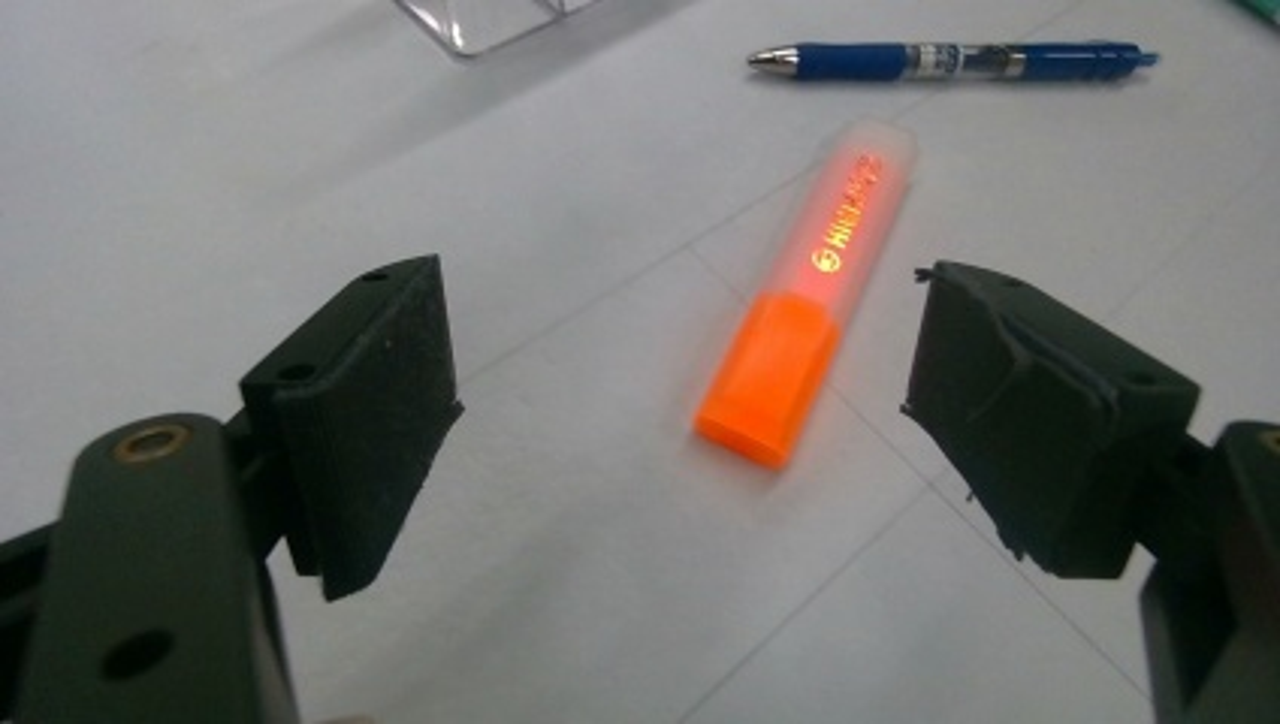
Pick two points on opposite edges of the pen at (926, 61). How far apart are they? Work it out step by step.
Physical size ≈ 14.7 cm
Edges: (750, 61), (1154, 61)
Size in pixels = 1154 - 750 = 404 px
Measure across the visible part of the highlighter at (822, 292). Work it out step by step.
Physical size ≈ 2.4 cm
Edges: (770, 269), (853, 306)
Size in pixels = √((853 - 770)² + (306 - 269)²) = 91 px
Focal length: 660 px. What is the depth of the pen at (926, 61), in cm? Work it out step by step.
Depth = focal length × physical size / size in pixels = 660 × 14.7 / 404 = 24.0 cm
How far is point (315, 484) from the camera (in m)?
0.07
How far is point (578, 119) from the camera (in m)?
0.22
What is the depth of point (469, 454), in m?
0.16
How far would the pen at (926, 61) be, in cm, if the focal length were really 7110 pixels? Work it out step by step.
Depth = focal length × physical size / size in pixels = 7110 × 14.7 / 404 = 258.7 cm
